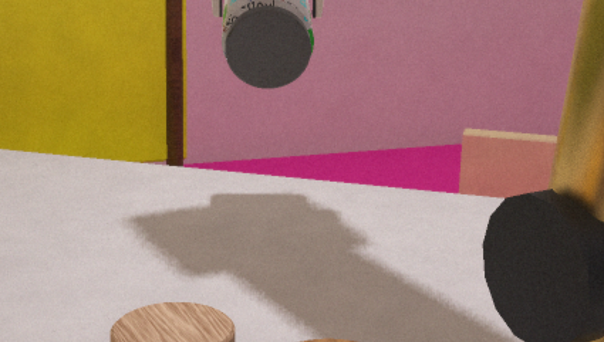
**Question:** Need depth of the jar at pixel column 267, row 29 from the camera. In mm, please. No need to be exact. Just the number.
**Answer:** 903

**Question:** Camera distance of the surface at column 577, row 332, in mm? No need to be exact. Just the number.
**Answer:** 550

**Question:** What's the depth of the surface at column 130, row 199 in this frame, in mm? No need to be exact. Just the number.
**Answer:** 1089

**Question:** What's the z-distance of the surface at column 147, row 338 from the camera, in mm? No need to be exact. Just the number.
**Answer:** 554

**Question:** Between the surface at column 319, row 9 and the surface at column 549, row 320, which is nearer the lens?
**Answer:** surface at column 549, row 320

**Question:** Distance of the surface at column 553, row 230 from the lens, in mm? No need to be exact. Just the number.
**Answer:** 557

